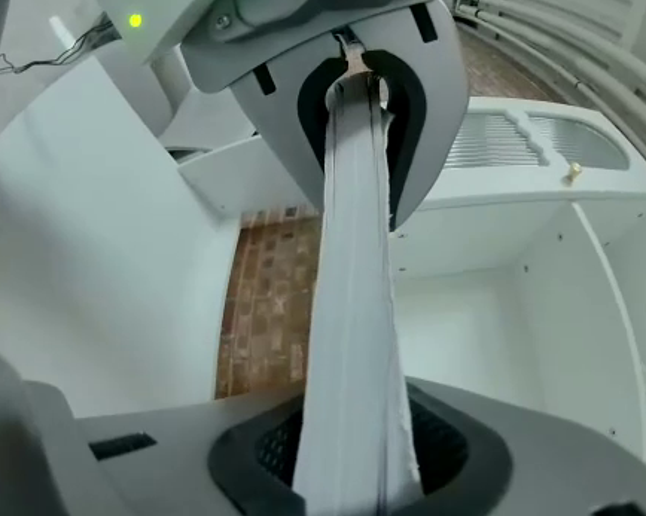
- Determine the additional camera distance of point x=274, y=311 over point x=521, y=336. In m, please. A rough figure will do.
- 0.30 m.
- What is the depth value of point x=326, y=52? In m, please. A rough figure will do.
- 0.08 m.
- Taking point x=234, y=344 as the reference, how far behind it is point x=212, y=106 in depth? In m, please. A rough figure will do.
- 0.25 m.
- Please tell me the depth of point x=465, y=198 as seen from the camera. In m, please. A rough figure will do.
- 0.25 m.
